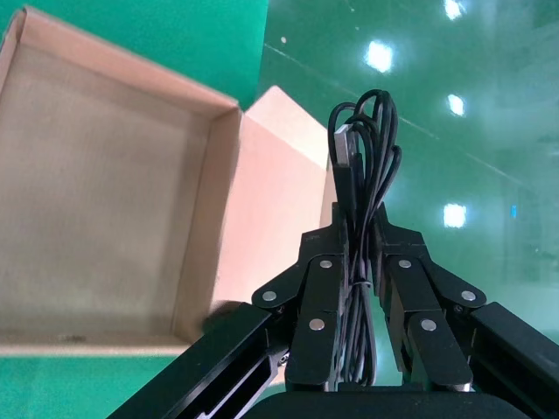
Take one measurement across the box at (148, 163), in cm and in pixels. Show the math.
Physical span ≈ 24.4 cm
Edge pixels: (148, 61), (148, 353)
Span in the image = 353 − 61 = 292 px
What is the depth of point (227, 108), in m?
0.387
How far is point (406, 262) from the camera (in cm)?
11.4
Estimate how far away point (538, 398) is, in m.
0.081
